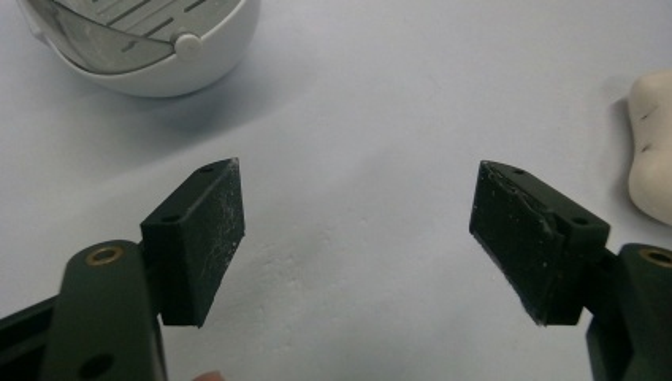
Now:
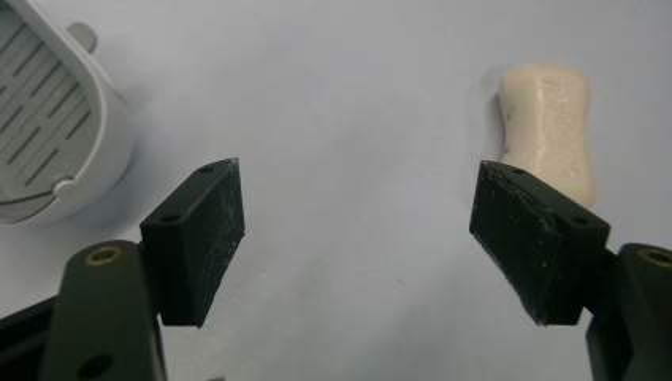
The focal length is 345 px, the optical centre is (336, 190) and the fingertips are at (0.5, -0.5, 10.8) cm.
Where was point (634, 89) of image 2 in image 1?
out of view
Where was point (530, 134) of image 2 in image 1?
[669, 133]
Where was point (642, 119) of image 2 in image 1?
out of view
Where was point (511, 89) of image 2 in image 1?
[651, 91]
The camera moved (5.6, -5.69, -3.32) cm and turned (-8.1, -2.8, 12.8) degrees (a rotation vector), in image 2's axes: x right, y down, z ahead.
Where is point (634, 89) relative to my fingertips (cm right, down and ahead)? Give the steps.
In image 1: out of view, so can't triangulate
Depth by eye ≈ 22.6 cm
Right of the camera ≈ 19.8 cm
Down from the camera ≈ -6.7 cm
From the fingertips = (right, down, depth) - fingertips = (19.8, -6.7, 22.6) - (0.5, -0.5, 10.8) = (19.3, -6.2, 11.8) cm
If I closed now, would that point be between the fingertips? no
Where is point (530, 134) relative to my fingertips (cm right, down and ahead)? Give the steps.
In image 1: (669, 133)
Lens distortion: small
With the camera's turn undone = (669, 133) rotated by (8.1, 2.8, -12.8) degrees = (693, -6)
Shift in x = 693 - 530 = 163 px
Pixels from centre = 693 - 336 = 357 px
Depth = (focal length · move right - pixels from centre · move ahead) / shift = (345 · 5.6 - 357 · (-3.32)) / 163 = (1932 - (-1185.24)) / 163 = 3117.24 / 163 = 19.1 cm
Right of the camera = (x - centre x) · depth / focal length = (530 - 336) · 19.1 / 345 = 10.7 cm
Down from the camera = (y - centre y) · depth / focal length = (134 - 190) · 19.1 / 345 = -3.1 cm
From the fingertips = (right, down, depth) - fingertips = (10.7, -3.1, 19.1) - (0.5, -0.5, 10.8) = (10.2, -2.6, 8.3) cm
If I closed now, would that point be between the fingertips? no
